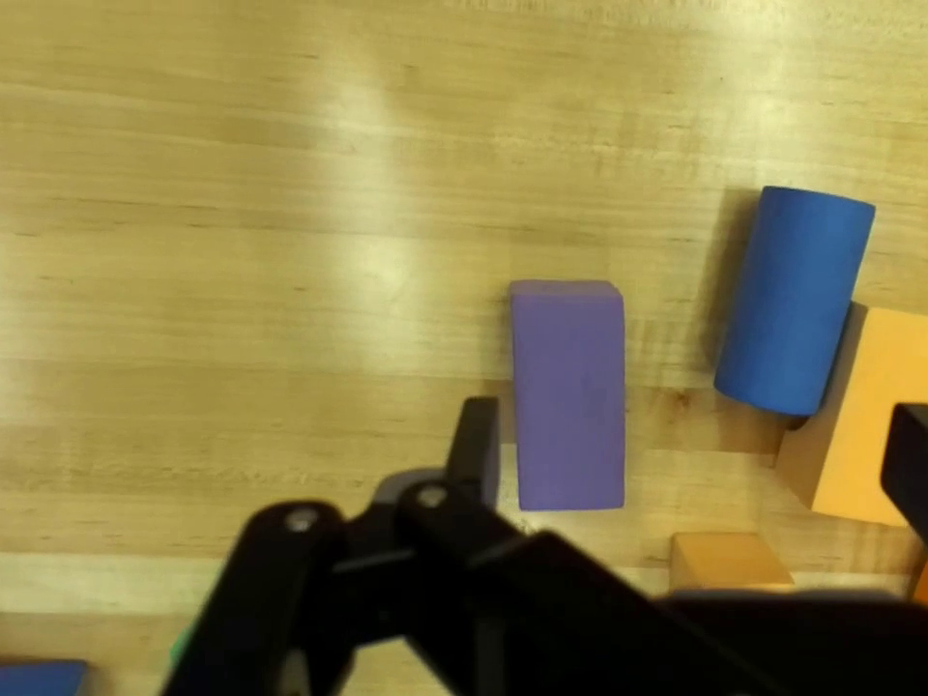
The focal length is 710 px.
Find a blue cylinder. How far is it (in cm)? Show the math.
Position in the image: (811, 225)
Opposite edges: (763, 408), (820, 194)
Size in pixels = √((820 - 763)² + (408 - 194)²) = 221 px
Physical size ≈ 7.4 cm
Distance = focal length · physical size / size in pixels = 710 · 7.4 / 221 = 23.8 cm
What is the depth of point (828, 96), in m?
0.258
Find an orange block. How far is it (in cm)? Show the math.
Position in the image: (901, 349)
Opposite edges: (832, 514), (905, 312)
Size in pixels = √((905 - 832)² + (514 - 312)²) = 215 px
Physical size ≈ 7.5 cm
Distance = focal length · physical size / size in pixels = 710 · 7.5 / 215 = 24.8 cm
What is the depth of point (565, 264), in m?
0.266
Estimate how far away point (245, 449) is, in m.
0.273
